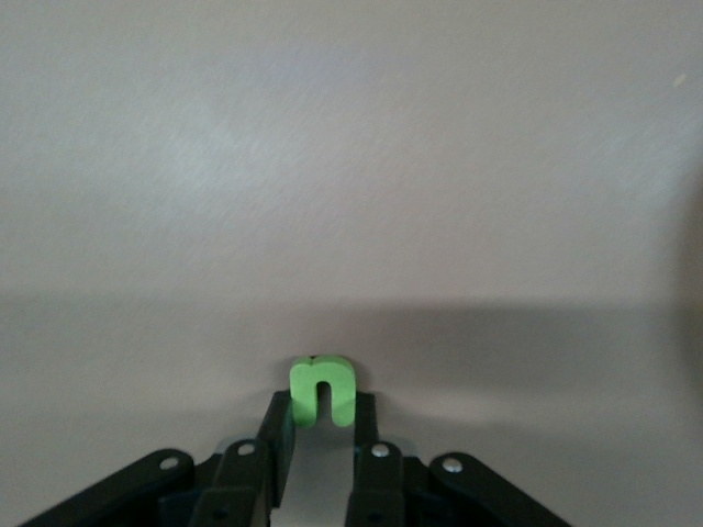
Looking through the camera, pixel x=300, y=249 is about 16 centimetres away.
In camera coordinates, pixel x=29, y=137 has a depth of 16 centimetres.
The z-distance from the camera to pixel x=160, y=255 is 16 centimetres.
